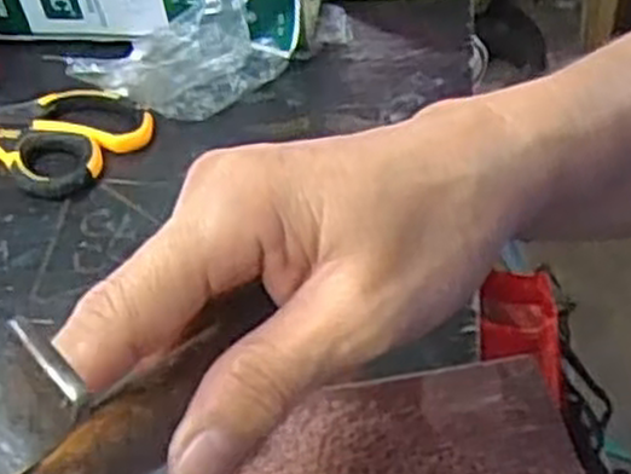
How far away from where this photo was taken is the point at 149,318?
0.220m

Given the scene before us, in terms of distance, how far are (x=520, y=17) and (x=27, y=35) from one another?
1.418m

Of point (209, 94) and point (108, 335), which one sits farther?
point (209, 94)

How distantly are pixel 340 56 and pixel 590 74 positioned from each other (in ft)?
0.930

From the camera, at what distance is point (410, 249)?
232 millimetres

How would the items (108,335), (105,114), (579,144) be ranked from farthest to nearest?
(105,114) > (579,144) > (108,335)

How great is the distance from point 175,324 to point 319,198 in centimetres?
4.5

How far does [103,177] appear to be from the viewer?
0.504 metres

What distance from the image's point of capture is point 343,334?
0.745 ft

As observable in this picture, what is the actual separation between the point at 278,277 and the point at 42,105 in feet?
1.139

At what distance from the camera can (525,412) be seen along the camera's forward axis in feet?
1.095

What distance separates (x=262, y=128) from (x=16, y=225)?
14.4 cm

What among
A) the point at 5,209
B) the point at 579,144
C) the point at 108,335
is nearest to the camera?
the point at 108,335

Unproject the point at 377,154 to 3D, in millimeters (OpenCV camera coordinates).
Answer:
(16, -21, 239)

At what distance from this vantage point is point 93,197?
1.609ft

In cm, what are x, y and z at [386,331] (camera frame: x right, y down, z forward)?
(1.7, 2.2, 22.9)

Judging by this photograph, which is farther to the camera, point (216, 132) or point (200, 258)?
point (216, 132)

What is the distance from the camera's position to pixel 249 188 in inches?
8.92

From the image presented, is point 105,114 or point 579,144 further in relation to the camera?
point 105,114

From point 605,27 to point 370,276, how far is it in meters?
1.721

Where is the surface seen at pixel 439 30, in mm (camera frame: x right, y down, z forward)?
(77, -128, 583)

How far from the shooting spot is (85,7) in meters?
0.572

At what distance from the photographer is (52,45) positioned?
0.597 meters
